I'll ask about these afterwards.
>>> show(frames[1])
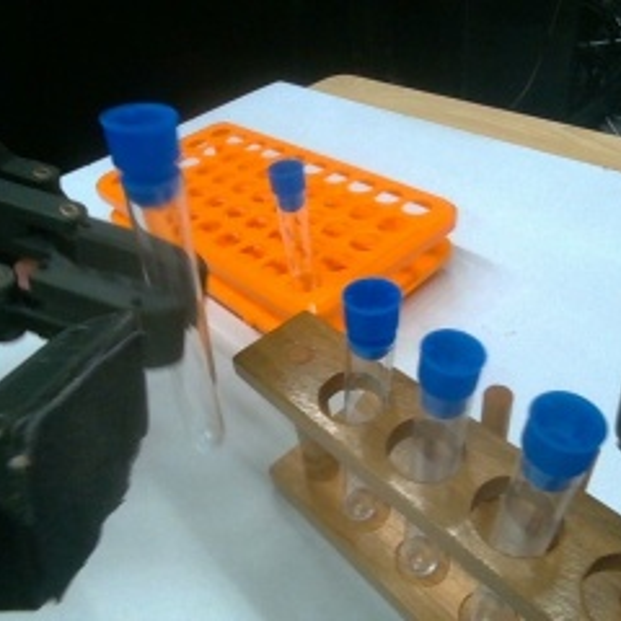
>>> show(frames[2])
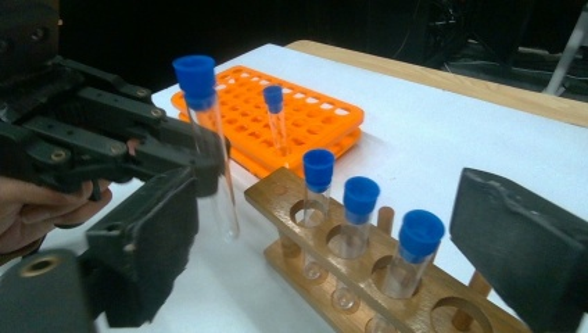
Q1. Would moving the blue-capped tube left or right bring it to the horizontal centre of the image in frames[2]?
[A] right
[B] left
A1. A

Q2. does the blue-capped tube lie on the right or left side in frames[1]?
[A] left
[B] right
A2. A

